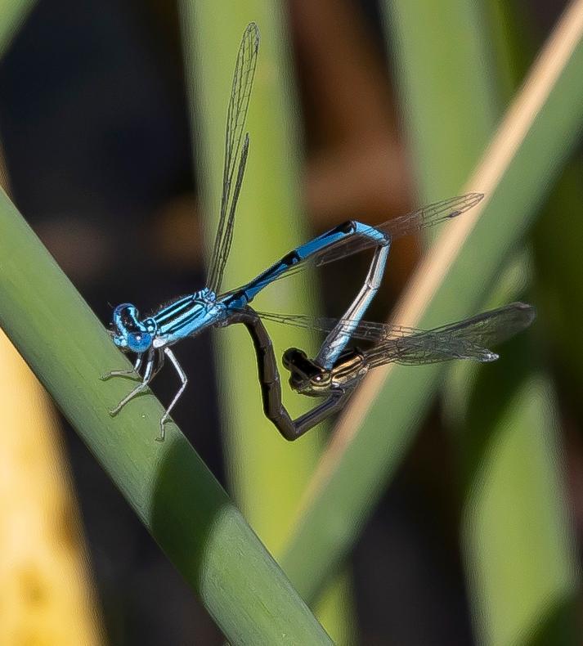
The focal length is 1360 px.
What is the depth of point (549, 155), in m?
0.079
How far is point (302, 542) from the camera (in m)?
0.081
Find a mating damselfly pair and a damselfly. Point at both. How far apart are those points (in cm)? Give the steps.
Mating damselfly pair: at (316, 252), depth ≈ 9.7 cm
Damselfly: at (237, 301), depth ≈ 9.6 cm
Offset across the image ≈ 0.7 cm
Depth offset = 9.7 − 9.6 = 0.1 cm
Distance = √(offset across the image² + depth offset²) = √(0.7² + 0.1²) = 0.7 cm
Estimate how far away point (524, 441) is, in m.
0.092
